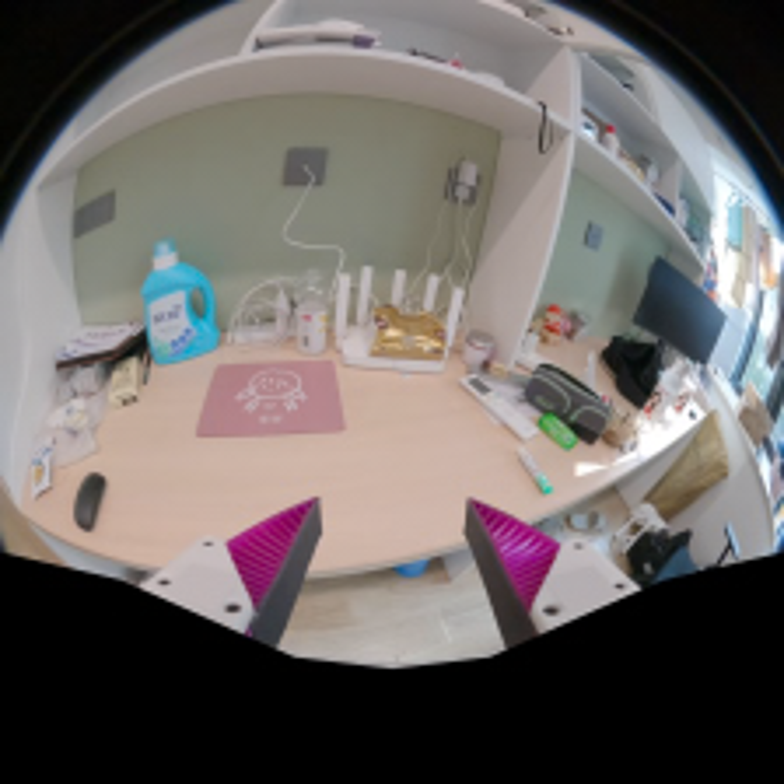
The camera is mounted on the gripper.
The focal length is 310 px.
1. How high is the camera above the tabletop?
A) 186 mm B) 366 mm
B)
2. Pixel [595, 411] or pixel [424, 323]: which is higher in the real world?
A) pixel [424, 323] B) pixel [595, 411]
A)
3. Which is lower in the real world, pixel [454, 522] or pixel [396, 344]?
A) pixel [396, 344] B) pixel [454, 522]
B)
